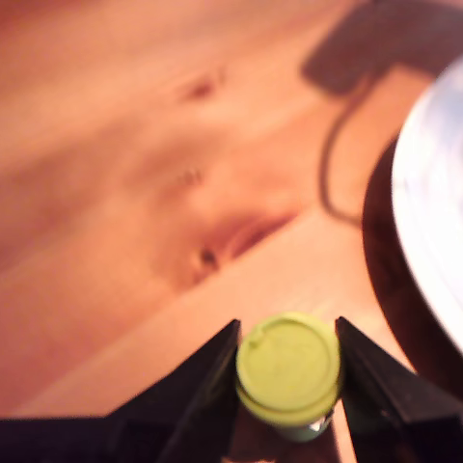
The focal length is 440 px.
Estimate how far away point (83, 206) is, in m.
0.18
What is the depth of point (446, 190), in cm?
17.2
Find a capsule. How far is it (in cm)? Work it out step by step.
Pixel: (288, 366)
Edge pixels: (237, 377), (340, 377)
Size in the image = 340 - 237 = 103 px
Physical size ≈ 2.5 cm
Depth = focal length × physical size / size in the image = 440 × 2.5 / 103 = 10.7 cm
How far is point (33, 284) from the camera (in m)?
0.16
